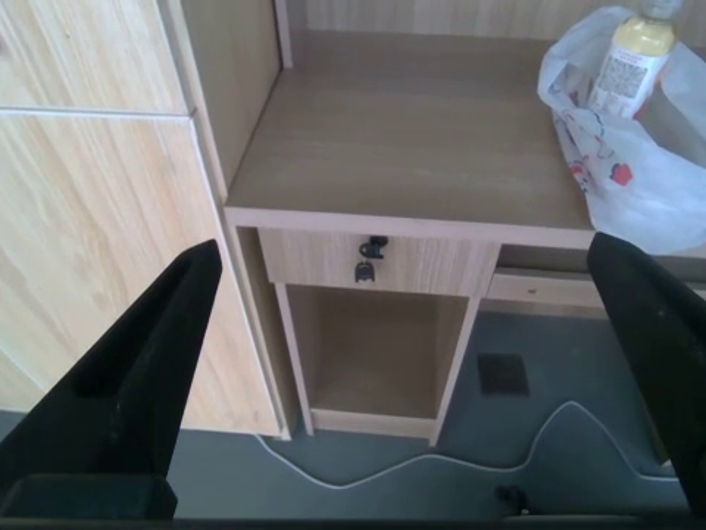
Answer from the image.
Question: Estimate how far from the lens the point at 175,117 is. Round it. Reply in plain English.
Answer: Its depth is about 44cm.

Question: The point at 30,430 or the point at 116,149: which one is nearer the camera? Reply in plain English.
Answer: The closer one is the point at 30,430.

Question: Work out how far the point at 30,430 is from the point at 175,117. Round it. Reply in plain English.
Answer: About 41cm.

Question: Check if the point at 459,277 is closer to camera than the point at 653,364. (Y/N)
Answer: N

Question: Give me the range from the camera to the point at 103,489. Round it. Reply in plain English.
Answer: Approximately 7cm.

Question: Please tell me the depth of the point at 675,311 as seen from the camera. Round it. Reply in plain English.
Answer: Somewhere near 10cm.

